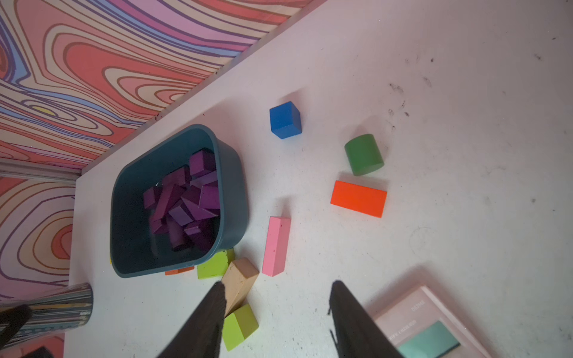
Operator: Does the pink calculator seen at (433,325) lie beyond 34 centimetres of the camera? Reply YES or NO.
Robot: NO
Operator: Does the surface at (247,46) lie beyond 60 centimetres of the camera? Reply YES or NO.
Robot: NO
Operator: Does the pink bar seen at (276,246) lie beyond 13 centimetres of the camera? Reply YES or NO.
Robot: YES
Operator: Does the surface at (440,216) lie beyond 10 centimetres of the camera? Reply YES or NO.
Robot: YES
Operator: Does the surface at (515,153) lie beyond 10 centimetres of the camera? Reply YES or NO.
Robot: YES
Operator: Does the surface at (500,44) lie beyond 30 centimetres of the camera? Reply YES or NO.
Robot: NO
